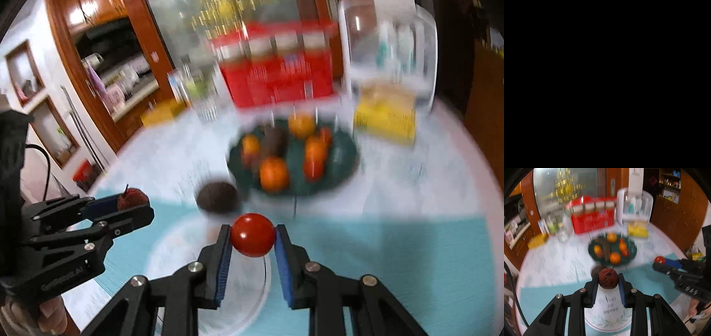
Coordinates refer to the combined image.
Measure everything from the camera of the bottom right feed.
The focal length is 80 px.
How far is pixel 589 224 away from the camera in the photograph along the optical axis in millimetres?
463

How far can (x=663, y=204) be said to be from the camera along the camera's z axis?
1.304 metres

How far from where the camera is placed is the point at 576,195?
45.7 cm

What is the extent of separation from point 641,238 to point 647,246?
0.227 ft

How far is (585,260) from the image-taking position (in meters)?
0.359

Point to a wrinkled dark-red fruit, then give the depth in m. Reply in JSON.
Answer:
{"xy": [608, 280], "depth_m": 0.105}

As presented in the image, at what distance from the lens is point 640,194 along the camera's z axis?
17.25 inches

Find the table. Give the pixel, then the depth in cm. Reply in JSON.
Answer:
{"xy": [555, 261], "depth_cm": 35.4}

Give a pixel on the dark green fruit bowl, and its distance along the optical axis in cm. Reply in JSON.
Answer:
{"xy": [631, 250], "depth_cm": 37.9}

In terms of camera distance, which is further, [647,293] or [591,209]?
[591,209]

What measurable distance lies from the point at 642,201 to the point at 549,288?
0.809m

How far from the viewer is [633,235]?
453 mm

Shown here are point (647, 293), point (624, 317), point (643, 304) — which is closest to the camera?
point (643, 304)

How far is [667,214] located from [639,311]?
2208 mm

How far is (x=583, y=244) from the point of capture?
0.439 m

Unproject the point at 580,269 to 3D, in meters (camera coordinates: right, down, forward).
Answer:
(-0.115, 0.062, 0.326)

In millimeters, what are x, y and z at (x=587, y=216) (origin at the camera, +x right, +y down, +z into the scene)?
(-113, -229, 411)

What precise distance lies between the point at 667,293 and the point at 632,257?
237 millimetres

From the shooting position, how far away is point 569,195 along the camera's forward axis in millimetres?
433

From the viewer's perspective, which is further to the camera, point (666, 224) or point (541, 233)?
point (666, 224)
